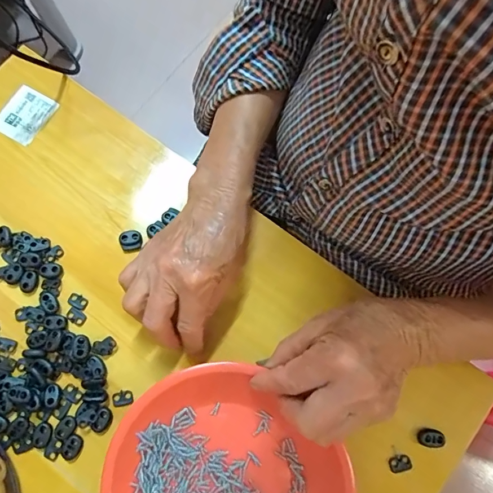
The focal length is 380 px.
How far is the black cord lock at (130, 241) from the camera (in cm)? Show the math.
Edges: (118, 241), (143, 241)
Real span: about 2.4 cm
Span in pixels = 143 - 118 = 25 px
Depth = focal length * real span / span in pixels = 380 * 2.4 / 25 = 36.5 cm
